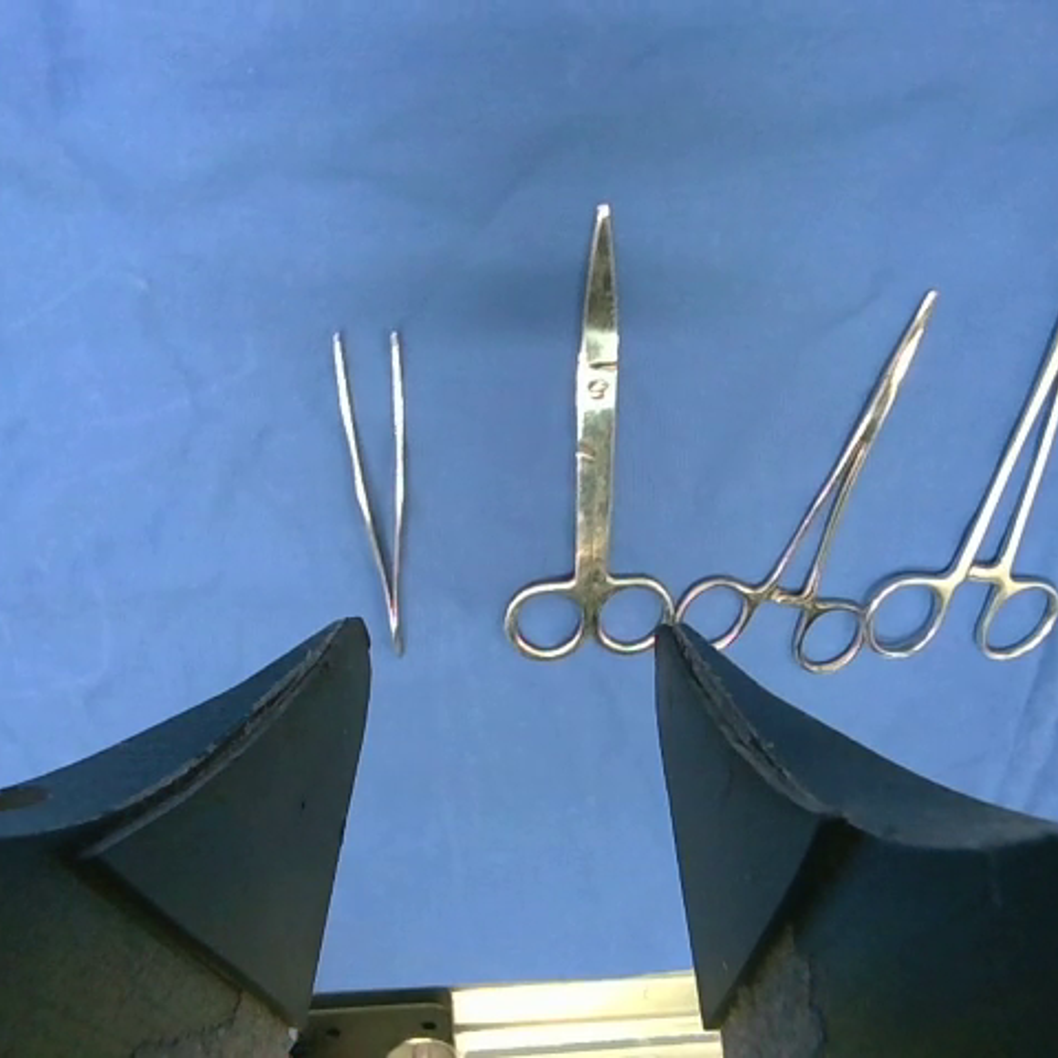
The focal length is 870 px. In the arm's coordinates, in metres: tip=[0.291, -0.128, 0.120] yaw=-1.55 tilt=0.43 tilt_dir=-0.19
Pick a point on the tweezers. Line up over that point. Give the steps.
Tweezers: pixel (400, 470)
Spot straight below the gripper: (496, 432)
Offset right in the image ≈ -0.027 m
Offset up in the image ≈ -0.010 m
Image right, in the arm's axes = (cos(yaw), sin(yaw)) = (cos(-1.55), sin(-1.55)) = (0.021, -1.000)
Image up, in the arm's axes = (-sin(yaw), cos(yaw)) = (1.000, 0.021)
Move = offset right · image right + offset up · image up = -0.027 · (0.021, -1.000) + (-0.010) · (1.000, 0.021) = (-0.011, 0.027) m
Goal = tip + move = (0.291, -0.128) + (-0.011, 0.027) = (0.280, -0.101) m
Distance to move = √((-0.011)² + 0.027²) = 0.029 m
Already lined up (within 0.02 m)? 0.029 ≥ 0.02, so no
